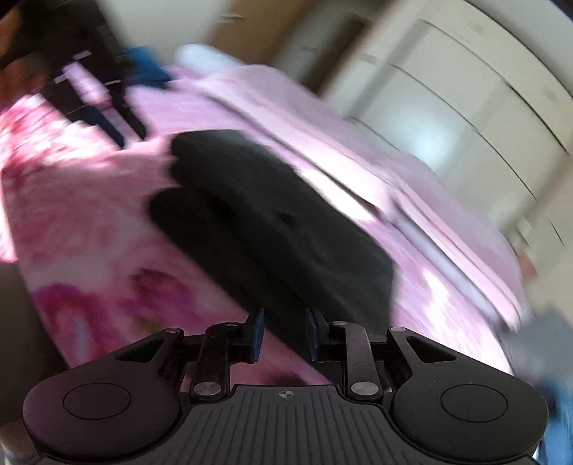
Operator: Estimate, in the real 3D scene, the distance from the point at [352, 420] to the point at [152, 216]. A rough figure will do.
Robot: Just about 0.23 meters.
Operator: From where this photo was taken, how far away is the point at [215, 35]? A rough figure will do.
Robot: About 1.47 meters.
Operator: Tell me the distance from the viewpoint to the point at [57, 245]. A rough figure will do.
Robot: The point at [57, 245] sits about 0.14 meters away.
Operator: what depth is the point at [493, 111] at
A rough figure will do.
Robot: I'd say 1.51 meters.
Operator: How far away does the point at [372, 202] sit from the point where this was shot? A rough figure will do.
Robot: Roughly 0.73 meters.
